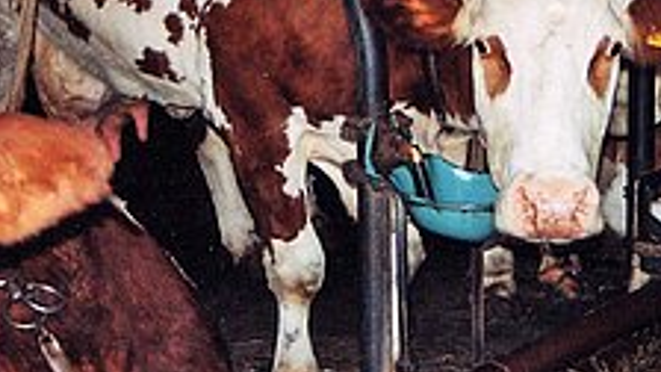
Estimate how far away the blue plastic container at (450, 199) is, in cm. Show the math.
Endpoints: (390, 178), (495, 216)
Real span: about 22.5 cm
Span in pixels = sqrt((495 - 390)^2 + (216 - 178)^2) = 112 px
Focal length: about 2170 px
Distance = focal length * real span / span in pixels = 2170 * 22.5 / 112 = 435.9 cm
